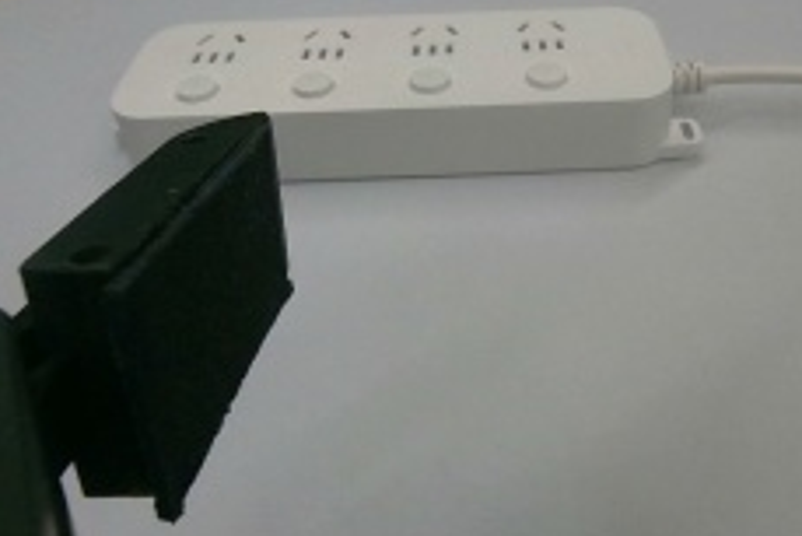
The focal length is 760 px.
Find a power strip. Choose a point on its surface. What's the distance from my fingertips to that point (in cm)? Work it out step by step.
Where the fingertips would meet: pixel (583, 206), depth ≈ 11.2 cm
Power strip: pixel (474, 92), depth ≈ 27.1 cm
Ahead = object depth - fingertip depth = 27.1 - 11.2 = 15.9 cm
Right of the fingertips ≈ -2.4 cm
Down from the fingertips ≈ -3.8 cm
Straight-line distance = √(ahead² + right² + down²) = √(15.9² + (-2.4)² + (-3.8)²) = 16.5 cm
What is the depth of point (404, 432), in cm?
20.4
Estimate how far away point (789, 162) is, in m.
0.284
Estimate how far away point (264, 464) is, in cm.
19.8
